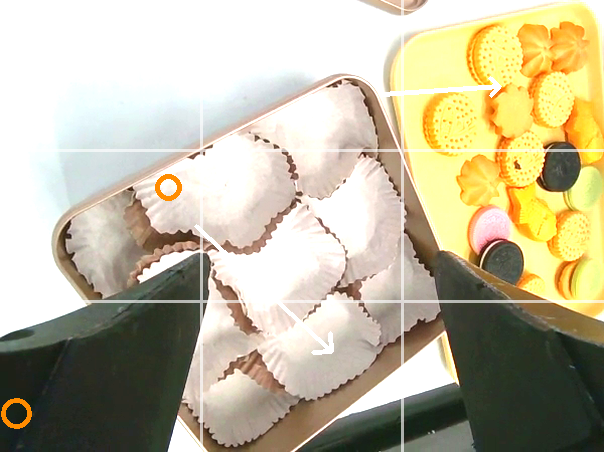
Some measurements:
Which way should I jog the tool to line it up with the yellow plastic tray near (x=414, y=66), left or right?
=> right
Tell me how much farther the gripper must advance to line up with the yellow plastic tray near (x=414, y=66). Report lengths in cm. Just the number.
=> 18.7
